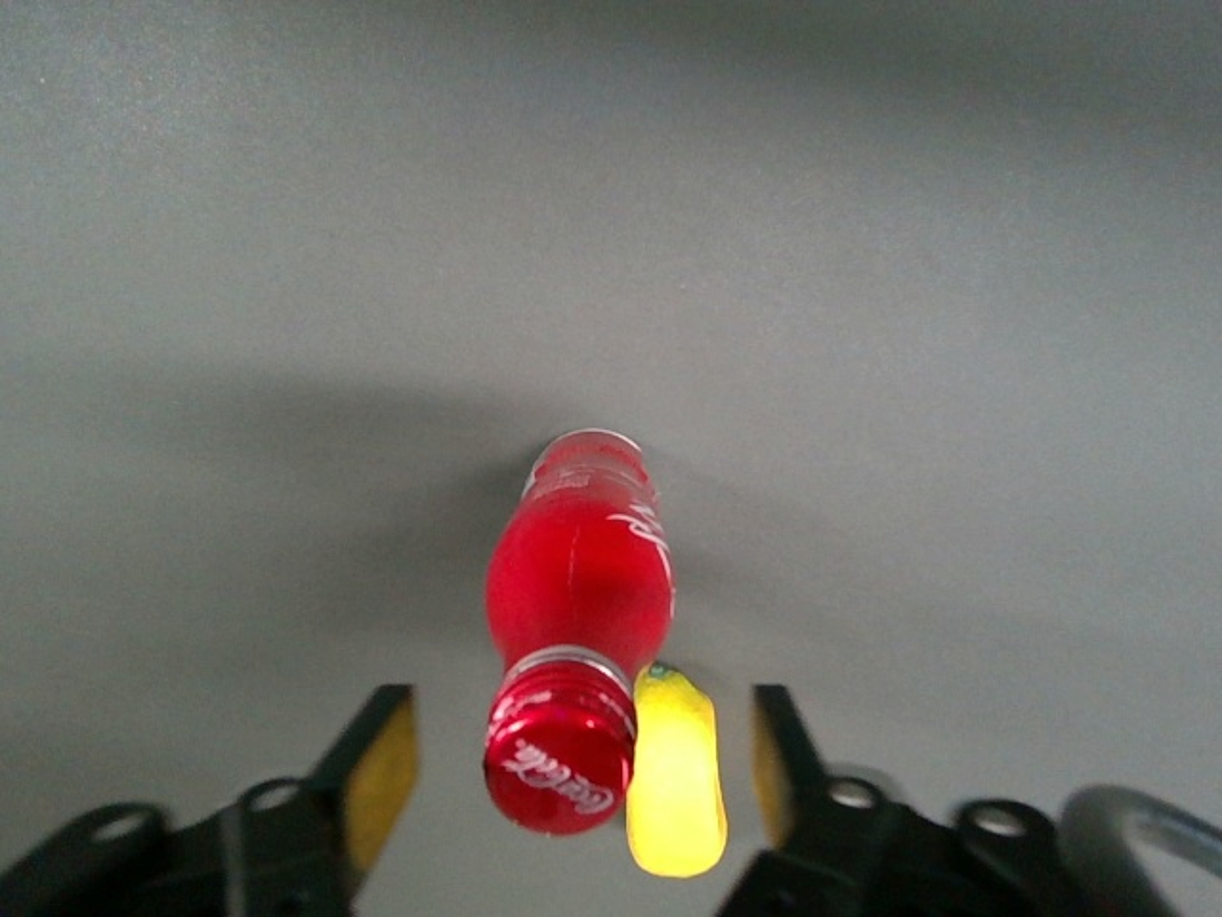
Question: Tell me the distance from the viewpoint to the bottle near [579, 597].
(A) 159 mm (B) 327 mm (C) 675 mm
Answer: (A) 159 mm

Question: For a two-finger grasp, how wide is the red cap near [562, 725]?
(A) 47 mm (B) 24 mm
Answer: (B) 24 mm

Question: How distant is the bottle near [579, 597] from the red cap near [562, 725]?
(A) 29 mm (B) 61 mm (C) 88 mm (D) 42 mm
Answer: (D) 42 mm

